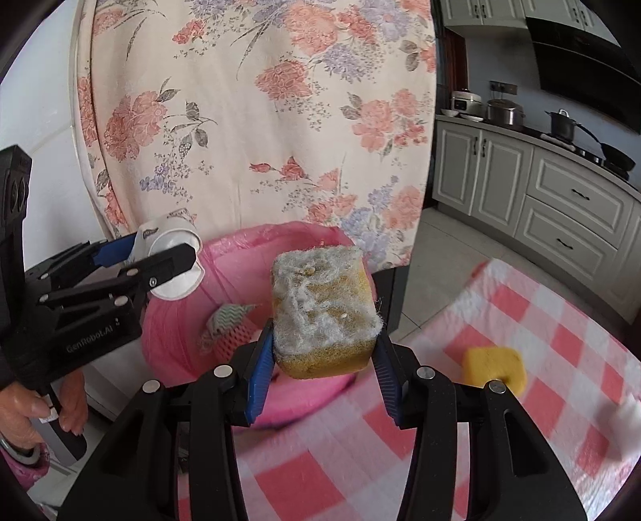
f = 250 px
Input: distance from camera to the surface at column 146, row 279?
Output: The surface at column 146, row 279 sits about 11 centimeters away.
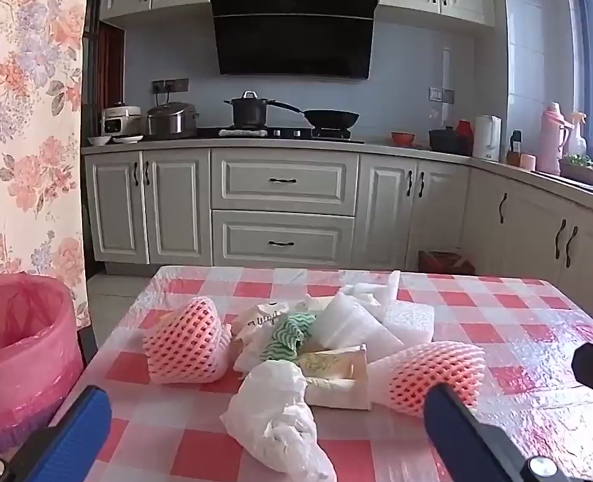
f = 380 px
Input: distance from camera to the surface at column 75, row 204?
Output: The surface at column 75, row 204 sits about 76 centimeters away.
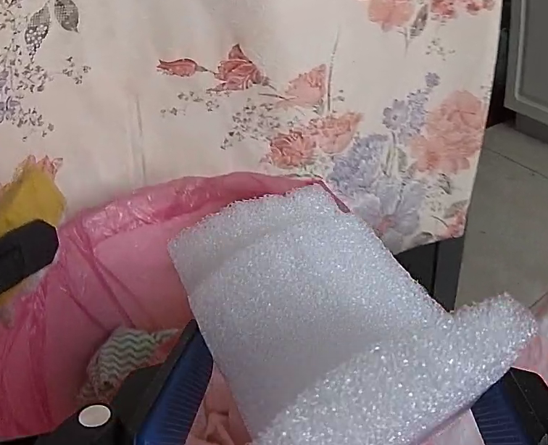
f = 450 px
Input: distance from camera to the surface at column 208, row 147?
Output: The surface at column 208, row 147 sits about 41 centimeters away.
